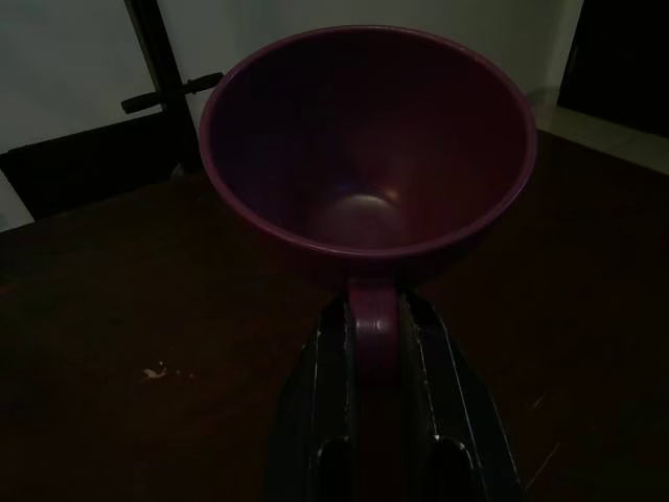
I'm trying to figure out if point (340, 38) or point (541, 430) is closer to the camera. Which?
Point (340, 38)

Point (374, 251) nearer to the lens than point (431, 181)?
Yep

From the camera, how far is point (346, 183) in inches?
6.9 inches

